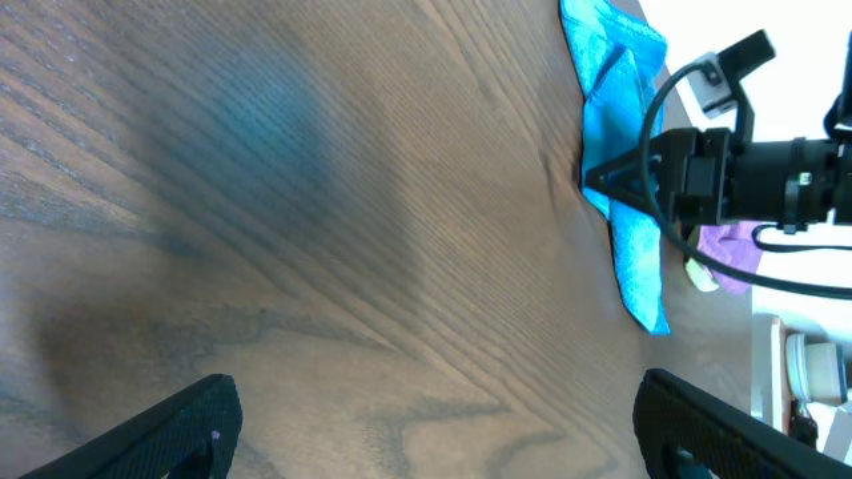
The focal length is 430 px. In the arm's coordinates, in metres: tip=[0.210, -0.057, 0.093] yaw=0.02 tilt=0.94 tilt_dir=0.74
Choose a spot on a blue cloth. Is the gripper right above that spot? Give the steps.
Blue cloth: pixel (617, 45)
Where the gripper would land: (232, 345)
Error right in the picture ≈ 0.328 m
Error up in the picture ≈ 0.251 m
Picture right, in the arm's axes = (cos(yaw), sin(yaw)) = (cos(0.02), sin(0.02)) = (1.000, 0.020)
Picture up, in the arm's axes = (-sin(yaw), cos(yaw)) = (-0.020, 1.000)
Move = error right × picture right + error up × picture up = 0.328 × (1.000, 0.020) + 0.251 × (-0.020, 1.000) = (0.323, 0.258) m
New position = tip + move = (0.210, -0.057) + (0.323, 0.258) = (0.533, 0.201) m
Distance to move = √(0.323² + 0.258²) = 0.413 m
Lined up (within 0.02 m)? 0.413 ≥ 0.02, so no
